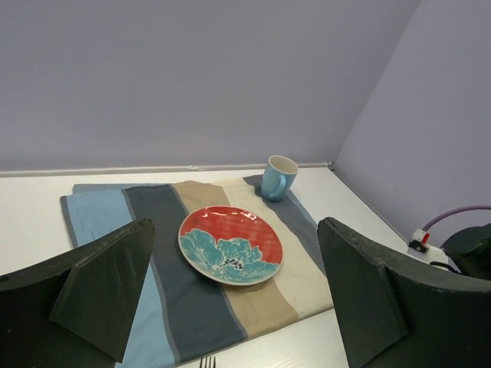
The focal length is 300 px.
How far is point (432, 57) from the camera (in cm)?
79.5
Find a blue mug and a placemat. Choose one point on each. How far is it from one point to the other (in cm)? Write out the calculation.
Blue mug: at (281, 169), depth ≈ 79.2 cm
Placemat: at (189, 316), depth ≈ 47.8 cm
Gap across the image ≈ 31.4 cm
Depth gap = 79.2 − 47.8 = 31.4 cm
Total distance = √(gap across the image² + depth gap²) = √(31.4² + 31.4²) = 44.4 cm
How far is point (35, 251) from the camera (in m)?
0.49
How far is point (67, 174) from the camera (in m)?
0.67
